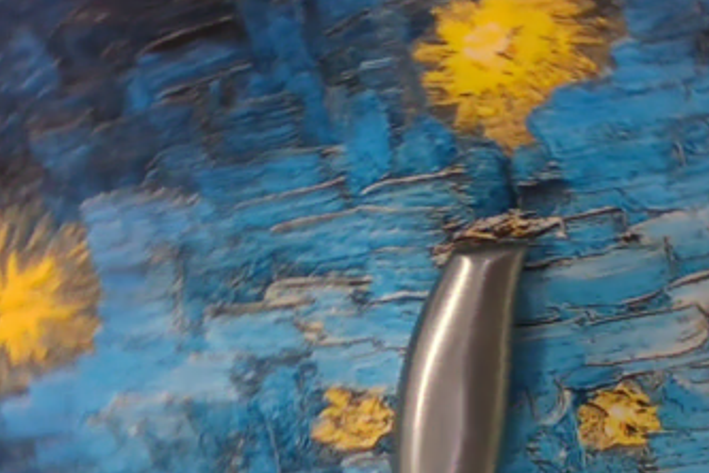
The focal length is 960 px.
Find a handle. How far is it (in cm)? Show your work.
Position in the image: (454, 386)
Edge pixels: (399, 412), (503, 424)
Span in pixels = √((503 − 399)² + (424 − 412)²) = 105 px
Real span ≈ 3.0 cm
Distance = focal length × real span ÷ span in pixels = 960 × 3.0 ÷ 105 = 27.4 cm
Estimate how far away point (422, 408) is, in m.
0.276
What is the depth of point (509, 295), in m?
0.277
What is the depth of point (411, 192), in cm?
28.7
